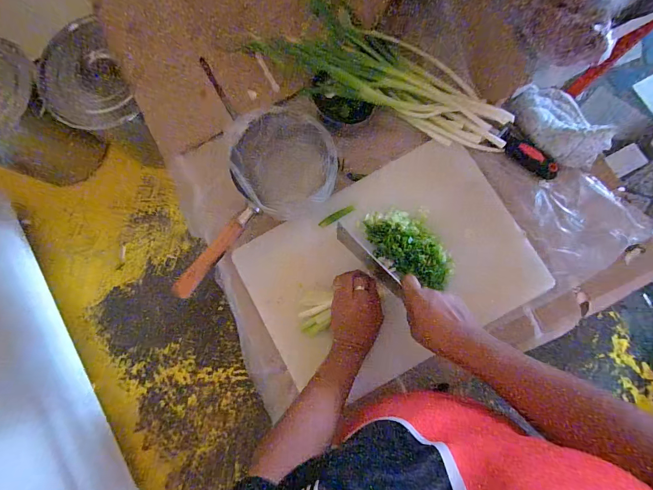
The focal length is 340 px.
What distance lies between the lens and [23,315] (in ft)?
3.941

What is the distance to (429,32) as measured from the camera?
580mm

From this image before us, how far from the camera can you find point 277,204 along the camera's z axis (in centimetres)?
55.7

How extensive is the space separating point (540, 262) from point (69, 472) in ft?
4.829

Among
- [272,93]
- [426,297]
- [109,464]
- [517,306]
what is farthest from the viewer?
[109,464]

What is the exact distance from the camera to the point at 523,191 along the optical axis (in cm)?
56.6

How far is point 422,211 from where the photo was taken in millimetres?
576

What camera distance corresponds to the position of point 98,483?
1.141 m

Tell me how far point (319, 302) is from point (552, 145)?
1.515ft

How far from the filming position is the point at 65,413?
45.32 inches

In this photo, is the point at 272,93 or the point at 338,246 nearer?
the point at 338,246

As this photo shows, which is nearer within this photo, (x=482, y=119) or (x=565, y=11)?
(x=565, y=11)

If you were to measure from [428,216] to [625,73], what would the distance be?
162.5cm

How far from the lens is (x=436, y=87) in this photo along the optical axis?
0.590m

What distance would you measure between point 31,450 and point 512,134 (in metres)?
1.525

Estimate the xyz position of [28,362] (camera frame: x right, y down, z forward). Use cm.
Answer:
(-100.3, 39.7, 114.8)

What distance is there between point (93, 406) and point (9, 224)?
0.807 metres

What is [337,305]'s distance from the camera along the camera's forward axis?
51.6 cm

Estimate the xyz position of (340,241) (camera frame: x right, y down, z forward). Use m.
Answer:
(0.024, -0.006, 0.564)

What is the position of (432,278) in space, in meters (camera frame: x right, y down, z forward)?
(0.167, 0.052, 0.540)

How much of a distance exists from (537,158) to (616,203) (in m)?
0.151

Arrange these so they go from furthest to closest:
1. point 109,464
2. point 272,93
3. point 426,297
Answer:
point 109,464 → point 272,93 → point 426,297

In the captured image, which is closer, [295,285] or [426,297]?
[426,297]
